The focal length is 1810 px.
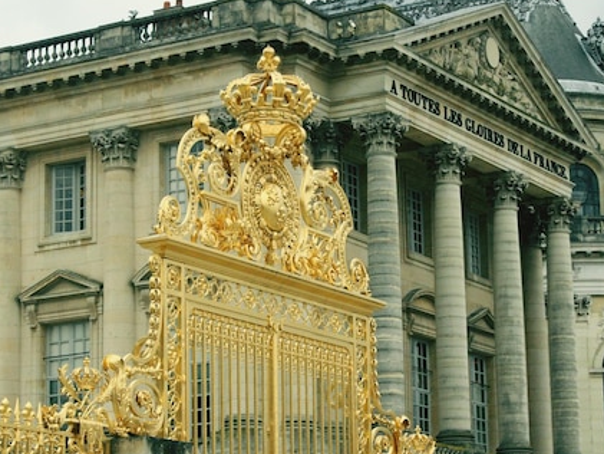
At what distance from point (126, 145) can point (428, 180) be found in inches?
326

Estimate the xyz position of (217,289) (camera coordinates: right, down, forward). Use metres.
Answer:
(-0.62, 0.46, 13.20)

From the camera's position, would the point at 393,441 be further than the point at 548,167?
No

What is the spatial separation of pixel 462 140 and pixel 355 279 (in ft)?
95.0

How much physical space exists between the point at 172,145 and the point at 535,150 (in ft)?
36.7

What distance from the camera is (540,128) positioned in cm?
4704

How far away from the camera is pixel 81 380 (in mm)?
11665

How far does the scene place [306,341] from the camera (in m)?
14.2

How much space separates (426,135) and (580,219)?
17.6m

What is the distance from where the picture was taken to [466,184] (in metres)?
46.9

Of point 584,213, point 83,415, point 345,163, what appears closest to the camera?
point 83,415

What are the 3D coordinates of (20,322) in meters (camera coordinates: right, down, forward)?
(-6.60, 2.24, 42.31)

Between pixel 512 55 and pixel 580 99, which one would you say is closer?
pixel 512 55

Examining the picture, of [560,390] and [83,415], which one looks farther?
[560,390]

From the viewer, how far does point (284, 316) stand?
13918 mm

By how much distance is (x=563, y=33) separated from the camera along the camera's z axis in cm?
6630

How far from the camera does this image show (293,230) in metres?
14.3

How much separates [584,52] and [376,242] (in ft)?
95.8

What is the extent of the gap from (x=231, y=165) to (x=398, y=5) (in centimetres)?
5185

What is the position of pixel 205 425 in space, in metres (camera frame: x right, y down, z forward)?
(-0.68, 1.41, 12.76)

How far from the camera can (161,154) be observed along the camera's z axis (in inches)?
1621

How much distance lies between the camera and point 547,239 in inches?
1955

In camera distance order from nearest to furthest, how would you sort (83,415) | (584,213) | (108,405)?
1. (83,415)
2. (108,405)
3. (584,213)
